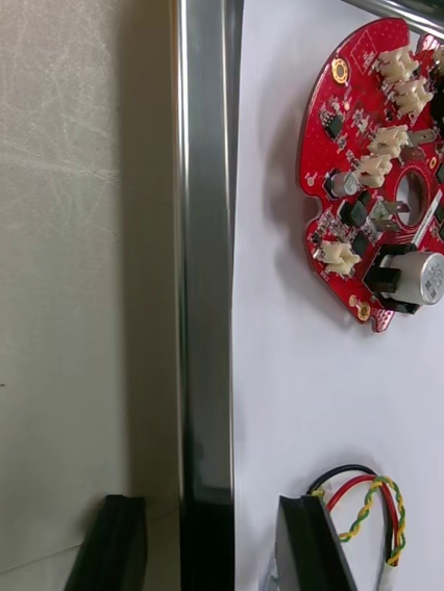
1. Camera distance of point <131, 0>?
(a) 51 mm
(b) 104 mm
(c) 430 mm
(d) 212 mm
(b) 104 mm
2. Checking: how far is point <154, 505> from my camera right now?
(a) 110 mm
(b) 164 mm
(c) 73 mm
(a) 110 mm
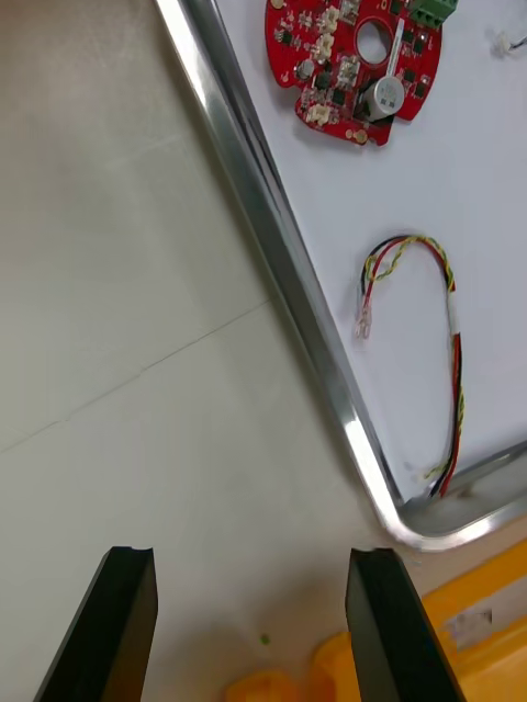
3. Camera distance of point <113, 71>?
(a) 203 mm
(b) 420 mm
(a) 203 mm
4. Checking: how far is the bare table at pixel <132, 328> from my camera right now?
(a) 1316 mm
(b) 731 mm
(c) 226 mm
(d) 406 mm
(c) 226 mm
